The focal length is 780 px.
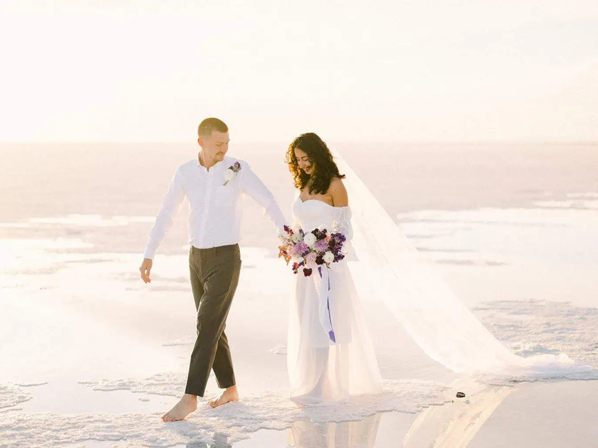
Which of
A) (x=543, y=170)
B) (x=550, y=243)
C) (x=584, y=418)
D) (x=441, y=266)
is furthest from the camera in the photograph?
(x=543, y=170)

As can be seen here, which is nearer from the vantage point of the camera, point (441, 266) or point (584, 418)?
point (584, 418)

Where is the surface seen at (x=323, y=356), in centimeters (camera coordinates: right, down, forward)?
(19, 107, 623)

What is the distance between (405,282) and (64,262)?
8.65 metres

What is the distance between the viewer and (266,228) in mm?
18783

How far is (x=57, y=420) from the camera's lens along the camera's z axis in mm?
5776

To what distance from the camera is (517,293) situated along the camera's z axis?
36.0ft

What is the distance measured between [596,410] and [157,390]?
140 inches

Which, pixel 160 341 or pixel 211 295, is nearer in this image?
pixel 211 295

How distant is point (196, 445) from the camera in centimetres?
524

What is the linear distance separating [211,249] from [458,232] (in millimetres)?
13240

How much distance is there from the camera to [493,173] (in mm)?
48814

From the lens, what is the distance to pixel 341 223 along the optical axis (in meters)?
6.34

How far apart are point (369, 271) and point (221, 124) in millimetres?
2013

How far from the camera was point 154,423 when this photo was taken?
5708 mm

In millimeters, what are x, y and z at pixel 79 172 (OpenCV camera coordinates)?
(-15682, -3703, 55703)

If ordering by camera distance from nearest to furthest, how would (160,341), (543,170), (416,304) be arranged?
(416,304) < (160,341) < (543,170)

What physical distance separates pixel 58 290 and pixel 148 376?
4.86 m

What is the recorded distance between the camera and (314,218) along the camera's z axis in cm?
637

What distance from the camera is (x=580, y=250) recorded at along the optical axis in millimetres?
15306

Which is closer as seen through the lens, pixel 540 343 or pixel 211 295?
pixel 211 295

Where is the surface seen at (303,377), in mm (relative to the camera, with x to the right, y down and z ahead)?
(35, 1235, 6250)

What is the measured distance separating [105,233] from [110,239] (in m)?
1.24
